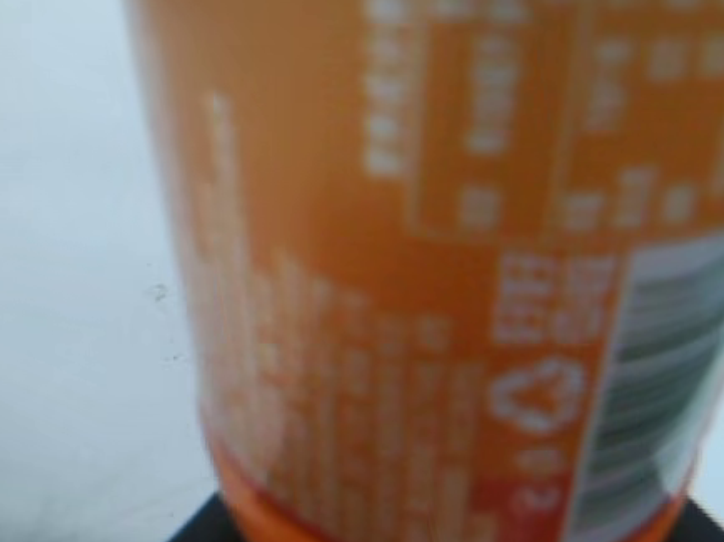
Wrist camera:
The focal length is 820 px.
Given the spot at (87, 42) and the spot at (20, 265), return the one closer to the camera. The spot at (20, 265)
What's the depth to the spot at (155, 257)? 0.271 m
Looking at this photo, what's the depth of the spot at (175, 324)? 0.248 m
